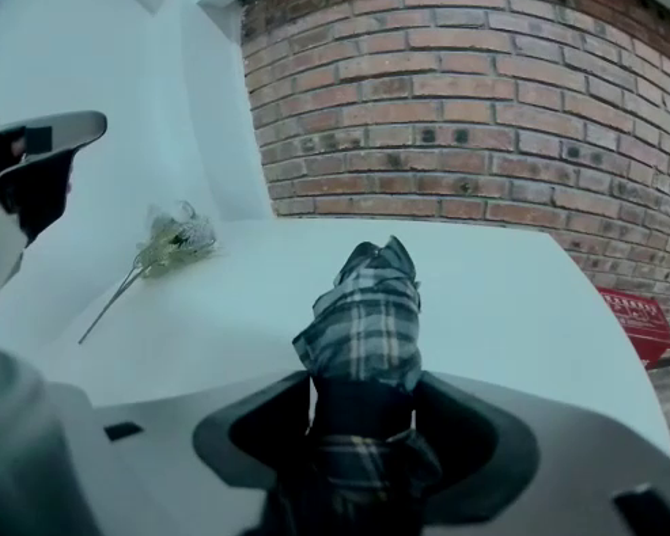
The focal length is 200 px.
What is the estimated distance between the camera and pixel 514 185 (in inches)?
14.77

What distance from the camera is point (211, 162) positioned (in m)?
0.490

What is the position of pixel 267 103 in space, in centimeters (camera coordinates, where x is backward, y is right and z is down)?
(-51.4, -21.4, -49.1)

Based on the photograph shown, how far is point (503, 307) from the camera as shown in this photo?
156mm

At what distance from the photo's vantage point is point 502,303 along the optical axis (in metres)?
0.159

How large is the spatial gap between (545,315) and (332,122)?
596 mm

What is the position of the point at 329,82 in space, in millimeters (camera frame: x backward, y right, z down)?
(-425, -26, -479)

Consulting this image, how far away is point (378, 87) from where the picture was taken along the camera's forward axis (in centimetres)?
39.3

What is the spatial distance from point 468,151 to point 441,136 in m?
0.075

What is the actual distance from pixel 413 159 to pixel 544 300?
43.7 centimetres

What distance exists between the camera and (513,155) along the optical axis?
344 mm

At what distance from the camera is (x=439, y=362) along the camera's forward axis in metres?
0.132

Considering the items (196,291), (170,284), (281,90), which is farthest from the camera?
(281,90)

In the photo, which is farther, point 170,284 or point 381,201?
point 381,201

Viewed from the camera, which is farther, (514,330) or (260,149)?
(260,149)

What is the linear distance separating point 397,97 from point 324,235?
391 millimetres

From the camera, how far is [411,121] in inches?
16.12

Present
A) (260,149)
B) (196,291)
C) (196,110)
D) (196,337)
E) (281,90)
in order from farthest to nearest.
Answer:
(260,149), (281,90), (196,110), (196,291), (196,337)

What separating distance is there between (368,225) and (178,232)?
32.3 cm

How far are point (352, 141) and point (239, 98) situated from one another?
39.4cm

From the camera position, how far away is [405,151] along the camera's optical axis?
0.453 meters

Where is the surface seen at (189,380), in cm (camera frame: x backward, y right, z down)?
(-15.0, -13.1, 9.8)

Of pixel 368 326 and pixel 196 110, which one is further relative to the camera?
pixel 196 110
